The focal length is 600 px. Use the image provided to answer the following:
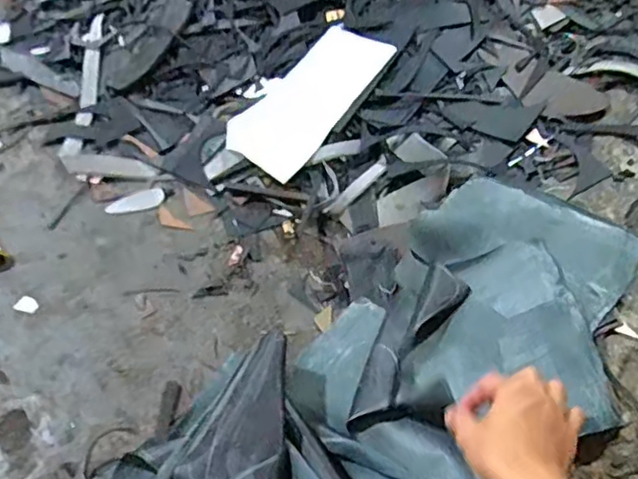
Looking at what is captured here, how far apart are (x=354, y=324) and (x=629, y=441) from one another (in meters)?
0.31

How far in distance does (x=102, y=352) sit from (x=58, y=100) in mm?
460

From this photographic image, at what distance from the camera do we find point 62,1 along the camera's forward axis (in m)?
1.12

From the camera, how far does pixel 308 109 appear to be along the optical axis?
893 millimetres

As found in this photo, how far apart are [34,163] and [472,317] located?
0.65 m

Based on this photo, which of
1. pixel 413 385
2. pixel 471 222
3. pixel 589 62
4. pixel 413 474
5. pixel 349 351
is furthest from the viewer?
pixel 589 62

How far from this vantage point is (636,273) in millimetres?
640

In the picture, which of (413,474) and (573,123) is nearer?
(413,474)

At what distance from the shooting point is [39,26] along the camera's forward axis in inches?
43.00

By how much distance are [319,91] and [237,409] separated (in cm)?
51.2

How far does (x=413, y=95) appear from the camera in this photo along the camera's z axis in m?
0.88

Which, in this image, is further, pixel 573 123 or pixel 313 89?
pixel 313 89

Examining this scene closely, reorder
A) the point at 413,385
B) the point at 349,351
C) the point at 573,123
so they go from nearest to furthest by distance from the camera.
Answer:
1. the point at 413,385
2. the point at 349,351
3. the point at 573,123

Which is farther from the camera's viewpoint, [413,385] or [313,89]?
[313,89]

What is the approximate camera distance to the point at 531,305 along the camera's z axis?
0.62 metres

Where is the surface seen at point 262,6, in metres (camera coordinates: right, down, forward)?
(-0.082, -0.370, 1.015)

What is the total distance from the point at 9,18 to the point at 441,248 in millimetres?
863

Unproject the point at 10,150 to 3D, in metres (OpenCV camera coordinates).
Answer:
(-0.427, -0.121, 0.927)

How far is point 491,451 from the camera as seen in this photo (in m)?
0.42

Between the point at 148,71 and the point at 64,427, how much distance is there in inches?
22.44

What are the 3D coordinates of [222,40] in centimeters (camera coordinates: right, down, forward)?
(-14.4, -31.1, 100.5)

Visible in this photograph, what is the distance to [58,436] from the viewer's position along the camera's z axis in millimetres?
643

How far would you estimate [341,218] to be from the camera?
794mm
